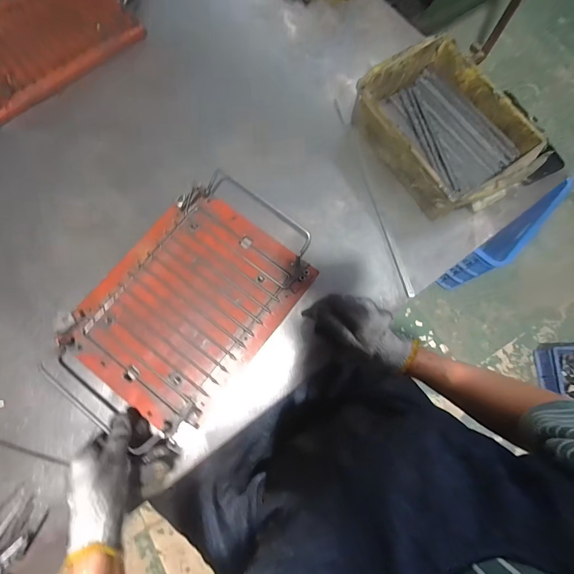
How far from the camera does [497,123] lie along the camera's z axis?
0.490 m

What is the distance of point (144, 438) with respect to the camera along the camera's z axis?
0.409 metres

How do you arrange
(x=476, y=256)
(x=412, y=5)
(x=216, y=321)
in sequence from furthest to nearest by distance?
(x=412, y=5)
(x=476, y=256)
(x=216, y=321)

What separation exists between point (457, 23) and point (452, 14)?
8.6cm

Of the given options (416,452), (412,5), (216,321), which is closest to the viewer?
(416,452)

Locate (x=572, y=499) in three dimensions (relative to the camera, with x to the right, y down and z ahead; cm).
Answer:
(16.5, 12.3, 18.6)

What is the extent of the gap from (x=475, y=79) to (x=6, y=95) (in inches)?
30.13

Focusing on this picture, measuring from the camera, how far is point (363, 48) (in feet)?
1.937

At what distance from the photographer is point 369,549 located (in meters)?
0.226

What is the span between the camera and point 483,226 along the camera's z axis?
503 mm

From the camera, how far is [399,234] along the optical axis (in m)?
0.498

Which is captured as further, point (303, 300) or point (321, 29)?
point (321, 29)

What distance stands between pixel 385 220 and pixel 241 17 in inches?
18.37

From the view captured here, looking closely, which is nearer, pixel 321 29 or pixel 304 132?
pixel 304 132

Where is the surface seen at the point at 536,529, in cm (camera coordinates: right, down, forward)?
(14.5, 14.1, 18.8)

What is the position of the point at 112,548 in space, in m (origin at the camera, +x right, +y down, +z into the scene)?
(-0.168, 0.252, 0.310)

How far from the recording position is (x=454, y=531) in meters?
0.210

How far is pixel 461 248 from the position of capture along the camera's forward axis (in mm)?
499

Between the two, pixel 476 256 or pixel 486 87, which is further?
pixel 476 256

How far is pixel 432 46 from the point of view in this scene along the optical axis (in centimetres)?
51.0

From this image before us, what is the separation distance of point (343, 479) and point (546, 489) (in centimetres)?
15.8

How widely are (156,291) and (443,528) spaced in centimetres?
41.7

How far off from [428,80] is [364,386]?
52.5cm
